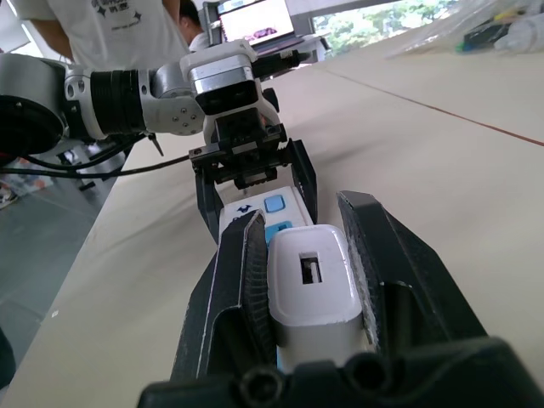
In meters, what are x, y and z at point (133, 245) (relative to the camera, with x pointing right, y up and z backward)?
(-0.125, -0.038, -0.311)

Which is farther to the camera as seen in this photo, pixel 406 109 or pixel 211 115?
pixel 406 109

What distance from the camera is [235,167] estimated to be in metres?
0.257

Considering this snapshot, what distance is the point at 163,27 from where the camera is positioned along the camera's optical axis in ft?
3.240

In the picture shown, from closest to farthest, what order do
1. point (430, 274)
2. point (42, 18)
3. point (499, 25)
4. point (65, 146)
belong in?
point (430, 274) → point (65, 146) → point (499, 25) → point (42, 18)

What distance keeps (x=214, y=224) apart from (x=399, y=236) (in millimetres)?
174

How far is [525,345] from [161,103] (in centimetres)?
29.2

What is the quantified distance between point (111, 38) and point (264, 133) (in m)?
0.967

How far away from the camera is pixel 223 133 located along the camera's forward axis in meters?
0.245

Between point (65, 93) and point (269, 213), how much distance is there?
0.708 feet

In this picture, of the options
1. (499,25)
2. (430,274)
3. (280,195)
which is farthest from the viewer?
(499,25)

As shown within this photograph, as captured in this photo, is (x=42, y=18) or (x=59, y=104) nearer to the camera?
(x=59, y=104)

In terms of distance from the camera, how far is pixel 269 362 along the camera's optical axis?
7.2cm

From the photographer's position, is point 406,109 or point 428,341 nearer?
point 428,341

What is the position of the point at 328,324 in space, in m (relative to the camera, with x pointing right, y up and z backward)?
(0.014, -0.028, -0.077)

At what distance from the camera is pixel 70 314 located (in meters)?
0.253

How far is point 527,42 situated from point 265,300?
1.650 feet

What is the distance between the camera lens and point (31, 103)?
25.7 centimetres

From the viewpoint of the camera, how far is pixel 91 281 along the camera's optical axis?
282 millimetres

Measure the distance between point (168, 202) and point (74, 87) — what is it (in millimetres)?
141

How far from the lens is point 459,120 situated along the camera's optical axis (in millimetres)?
322

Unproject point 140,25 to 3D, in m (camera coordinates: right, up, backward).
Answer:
(-0.376, 0.527, -0.979)

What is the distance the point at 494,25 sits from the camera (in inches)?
17.43
